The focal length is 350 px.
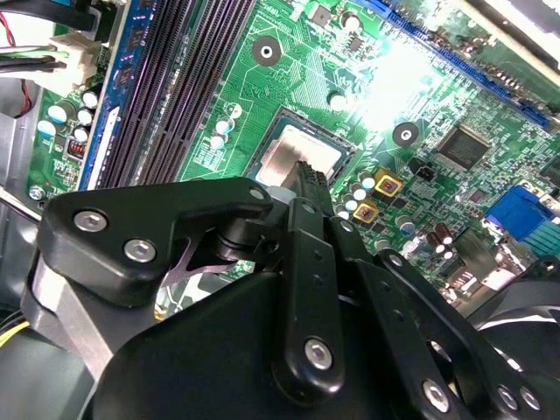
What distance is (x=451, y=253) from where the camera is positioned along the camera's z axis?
18.9 centimetres

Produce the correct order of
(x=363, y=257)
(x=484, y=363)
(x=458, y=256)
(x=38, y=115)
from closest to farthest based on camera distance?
1. (x=484, y=363)
2. (x=363, y=257)
3. (x=38, y=115)
4. (x=458, y=256)

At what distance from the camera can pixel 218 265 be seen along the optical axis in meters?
0.109

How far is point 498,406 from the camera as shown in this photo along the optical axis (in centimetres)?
7.9

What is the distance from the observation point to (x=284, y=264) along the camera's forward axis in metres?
0.088

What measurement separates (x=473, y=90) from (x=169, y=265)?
0.497 feet

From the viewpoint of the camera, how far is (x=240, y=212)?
105 mm

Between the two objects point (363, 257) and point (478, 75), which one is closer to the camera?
point (363, 257)

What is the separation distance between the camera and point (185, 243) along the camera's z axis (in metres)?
0.098

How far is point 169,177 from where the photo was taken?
0.173m

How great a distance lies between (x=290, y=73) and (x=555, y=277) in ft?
0.438

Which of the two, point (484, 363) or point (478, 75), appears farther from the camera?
point (478, 75)

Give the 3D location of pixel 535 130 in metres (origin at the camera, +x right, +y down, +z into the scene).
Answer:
(0.122, -0.037, 0.163)

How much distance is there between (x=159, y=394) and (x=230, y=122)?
0.425ft

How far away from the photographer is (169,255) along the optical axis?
75 mm

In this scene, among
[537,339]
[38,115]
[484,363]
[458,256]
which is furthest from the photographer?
[458,256]

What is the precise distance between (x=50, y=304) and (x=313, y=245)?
64 millimetres

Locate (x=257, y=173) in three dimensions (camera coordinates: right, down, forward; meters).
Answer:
(-0.011, -0.017, 0.171)

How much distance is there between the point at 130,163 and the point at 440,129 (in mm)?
149

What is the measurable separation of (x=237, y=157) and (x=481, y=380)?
130 millimetres

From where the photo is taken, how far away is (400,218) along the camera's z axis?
190mm

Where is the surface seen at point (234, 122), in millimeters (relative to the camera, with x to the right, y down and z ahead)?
(-21, -40, 162)

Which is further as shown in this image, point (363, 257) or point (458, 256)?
point (458, 256)
